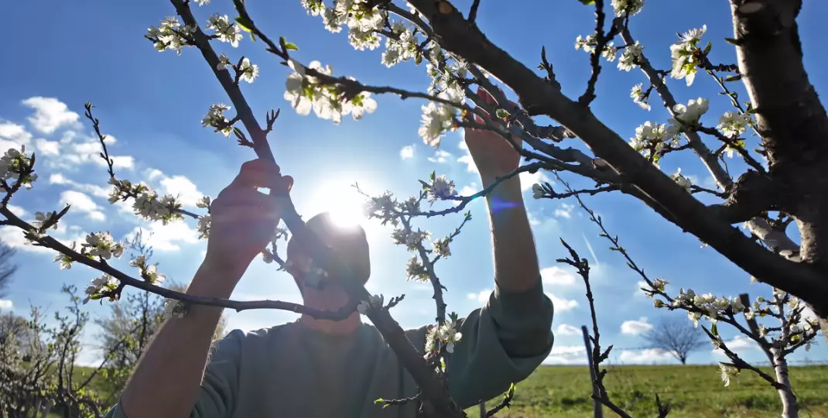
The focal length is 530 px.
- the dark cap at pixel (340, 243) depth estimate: 54 inches
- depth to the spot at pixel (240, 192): 34 inches
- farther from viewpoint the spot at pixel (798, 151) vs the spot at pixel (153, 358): The spot at pixel (153, 358)
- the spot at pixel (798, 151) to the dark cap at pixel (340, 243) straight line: 40 inches
